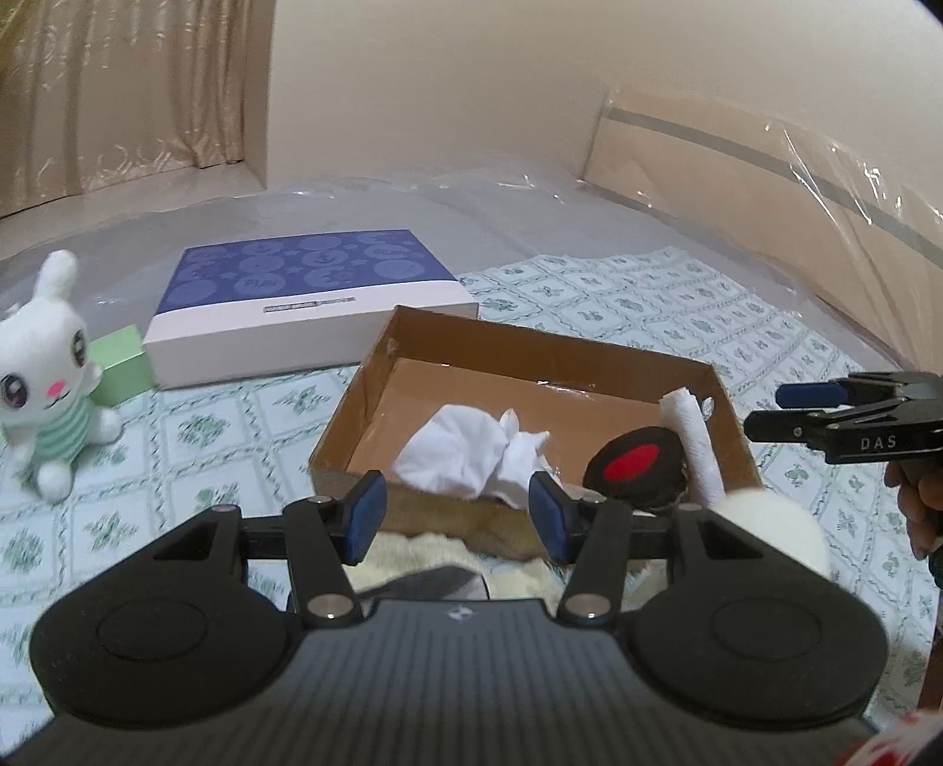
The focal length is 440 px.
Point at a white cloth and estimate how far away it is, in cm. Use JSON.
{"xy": [466, 453], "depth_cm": 27.5}
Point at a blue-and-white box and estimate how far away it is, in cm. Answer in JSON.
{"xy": [257, 307], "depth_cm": 41.4}
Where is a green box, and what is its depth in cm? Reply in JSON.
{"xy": [125, 368], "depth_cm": 34.4}
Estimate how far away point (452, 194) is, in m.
1.063
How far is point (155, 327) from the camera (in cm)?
36.5
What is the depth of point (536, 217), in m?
0.983
